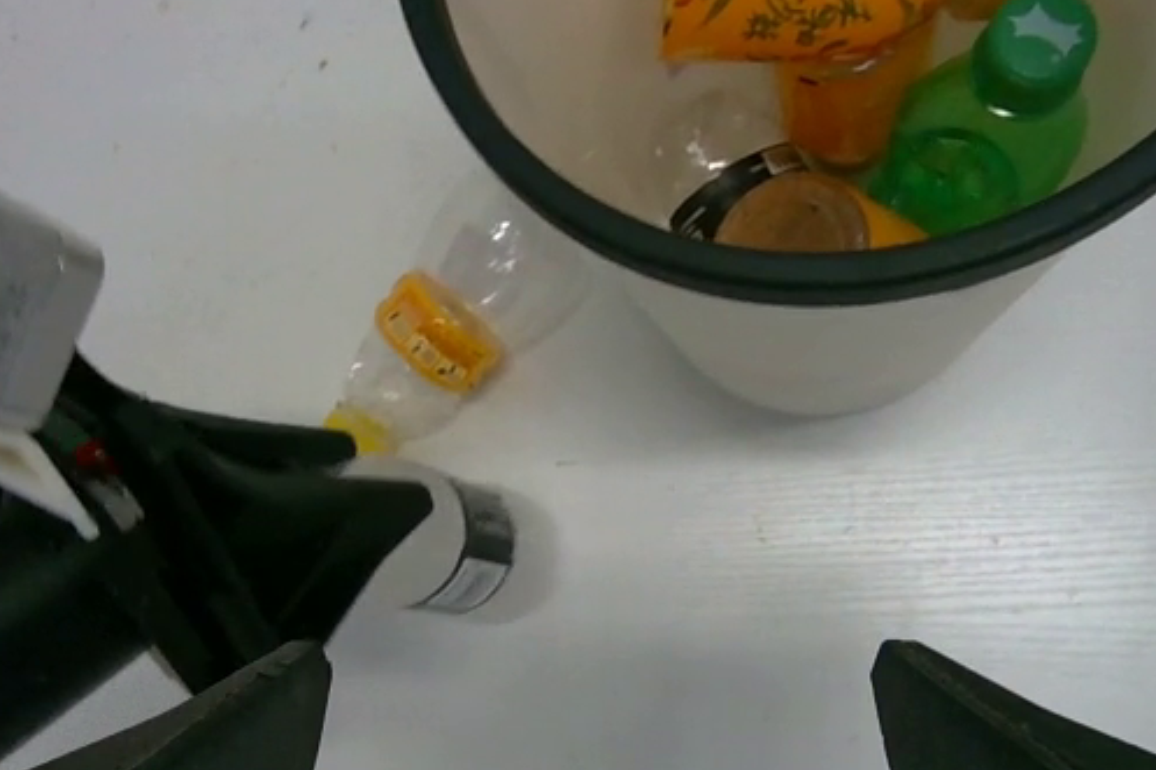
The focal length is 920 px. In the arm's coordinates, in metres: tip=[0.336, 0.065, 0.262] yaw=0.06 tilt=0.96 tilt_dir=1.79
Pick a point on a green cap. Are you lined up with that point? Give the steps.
Green cap: at (1033, 47)
Going straight down, the gripper lands at: (740, 627)
Gap right in the picture ≈ 0.098 m
Gap up in the picture ≈ 0.157 m
Picture right, in the arm's axes = (cos(yaw), sin(yaw)) = (cos(0.06), sin(0.06)) = (0.998, 0.060)
Picture up, in the arm's axes = (-sin(yaw), cos(yaw)) = (-0.060, 0.998)
Move = gap right × picture right + gap up × picture up = 0.098 × (0.998, 0.060) + 0.157 × (-0.060, 0.998) = (0.088, 0.163) m
Target = tip + move = (0.336, 0.065) + (0.088, 0.163) = (0.424, 0.228) m
Length of the move = √(0.088² + 0.163²) = 0.185 m
Lined up (within 0.02 m)? 0.185 ≥ 0.02, so no
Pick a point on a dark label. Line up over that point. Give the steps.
Dark label: at (698, 215)
Going straight down, the gripper lands at: (740, 627)
Gap right in the picture ≈ 0.000 m
Gap up in the picture ≈ 0.140 m
Picture right, in the arm's axes = (cos(yaw), sin(yaw)) = (cos(0.06), sin(0.06)) = (0.998, 0.060)
Picture up, in the arm's axes = (-sin(yaw), cos(yaw)) = (-0.060, 0.998)
Move = gap right × picture right + gap up × picture up = 0.000 × (0.998, 0.060) + 0.140 × (-0.060, 0.998) = (-0.008, 0.140) m
Target = tip + move = (0.336, 0.065) + (-0.008, 0.140) = (0.328, 0.205) m
Length of the move = √((-0.008)² + 0.140²) = 0.140 m
Already lined up (within 0.02 m)? 0.140 ≥ 0.02, so no
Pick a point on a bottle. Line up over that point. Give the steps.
Bottle: at (987, 138)
Going straight down, the gripper lands at: (740, 627)
Gap right in the picture ≈ 0.090 m
Gap up in the picture ≈ 0.147 m
Picture right, in the arm's axes = (cos(yaw), sin(yaw)) = (cos(0.06), sin(0.06)) = (0.998, 0.060)
Picture up, in the arm's axes = (-sin(yaw), cos(yaw)) = (-0.060, 0.998)
Move = gap right × picture right + gap up × picture up = 0.090 × (0.998, 0.060) + 0.147 × (-0.060, 0.998) = (0.081, 0.152) m
Target = tip + move = (0.336, 0.065) + (0.081, 0.152) = (0.417, 0.217) m
Length of the move = √(0.081² + 0.152²) = 0.172 m
Already lined up (within 0.02 m)? 0.172 ≥ 0.02, so no
